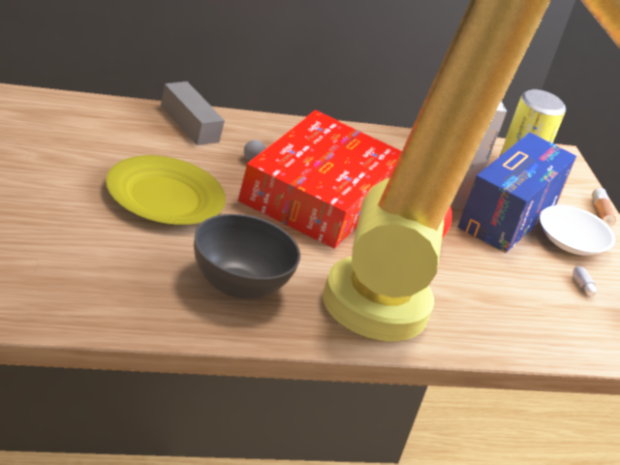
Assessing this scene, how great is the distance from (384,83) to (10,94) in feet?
2.13

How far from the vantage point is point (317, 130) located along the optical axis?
1915 millimetres

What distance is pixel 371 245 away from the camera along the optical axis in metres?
1.60

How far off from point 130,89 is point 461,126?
32.13 inches

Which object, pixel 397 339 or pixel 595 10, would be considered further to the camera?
pixel 397 339

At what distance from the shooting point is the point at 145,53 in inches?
85.21

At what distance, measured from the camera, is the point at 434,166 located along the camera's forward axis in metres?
1.55

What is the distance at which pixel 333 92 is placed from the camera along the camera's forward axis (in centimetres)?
227.4

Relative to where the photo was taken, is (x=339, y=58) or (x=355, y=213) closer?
(x=355, y=213)

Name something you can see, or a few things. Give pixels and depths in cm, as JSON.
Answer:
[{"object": "block", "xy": [192, 113], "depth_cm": 192.0}, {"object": "box", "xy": [515, 192], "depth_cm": 185.2}]

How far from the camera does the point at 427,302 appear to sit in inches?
66.44

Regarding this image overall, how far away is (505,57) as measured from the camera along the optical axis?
4.841 ft

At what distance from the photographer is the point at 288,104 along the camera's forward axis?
2.27 metres

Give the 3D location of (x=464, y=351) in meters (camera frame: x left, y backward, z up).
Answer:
(-0.186, -1.685, -0.143)

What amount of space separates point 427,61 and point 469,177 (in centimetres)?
40.8

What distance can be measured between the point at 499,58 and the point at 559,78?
1811 mm

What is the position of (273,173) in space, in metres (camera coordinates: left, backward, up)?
(0.047, -1.795, 0.075)

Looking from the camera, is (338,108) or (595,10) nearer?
(595,10)
